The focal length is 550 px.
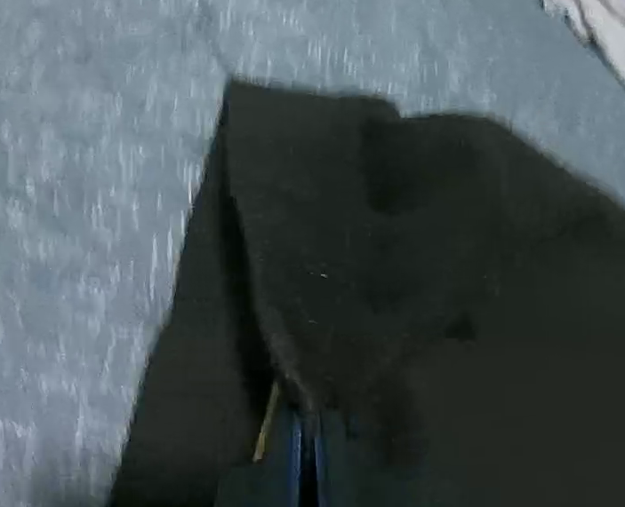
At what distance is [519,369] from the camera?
172 mm

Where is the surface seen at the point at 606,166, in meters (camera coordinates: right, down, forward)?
(0.197, -0.060, 0.327)

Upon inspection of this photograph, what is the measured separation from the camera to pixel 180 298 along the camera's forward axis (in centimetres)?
17.2

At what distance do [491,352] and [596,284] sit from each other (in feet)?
0.236

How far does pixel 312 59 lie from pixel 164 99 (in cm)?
9.1

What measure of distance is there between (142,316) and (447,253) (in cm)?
9.9

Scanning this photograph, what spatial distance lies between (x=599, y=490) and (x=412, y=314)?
3.59 inches

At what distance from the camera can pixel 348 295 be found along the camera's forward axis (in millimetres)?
153

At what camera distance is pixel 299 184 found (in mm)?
169

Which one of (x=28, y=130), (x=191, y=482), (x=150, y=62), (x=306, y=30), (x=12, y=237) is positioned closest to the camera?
(x=191, y=482)

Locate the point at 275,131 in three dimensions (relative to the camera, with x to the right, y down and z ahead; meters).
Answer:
(-0.013, -0.042, 0.185)

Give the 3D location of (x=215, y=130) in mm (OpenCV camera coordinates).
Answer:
(-42, -53, 230)

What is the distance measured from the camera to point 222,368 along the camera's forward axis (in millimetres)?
149

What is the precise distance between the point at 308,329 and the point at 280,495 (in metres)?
0.062

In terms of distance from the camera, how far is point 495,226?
0.171 metres

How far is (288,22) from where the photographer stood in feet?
0.973

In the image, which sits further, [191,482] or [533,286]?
[533,286]

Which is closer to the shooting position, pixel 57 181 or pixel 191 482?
pixel 191 482

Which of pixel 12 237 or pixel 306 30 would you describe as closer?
pixel 12 237

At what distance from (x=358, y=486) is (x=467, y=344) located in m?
0.093

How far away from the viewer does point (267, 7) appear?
0.299 metres

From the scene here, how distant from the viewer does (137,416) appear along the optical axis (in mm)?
149

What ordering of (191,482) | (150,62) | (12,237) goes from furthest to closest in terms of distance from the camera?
(150,62) > (12,237) > (191,482)
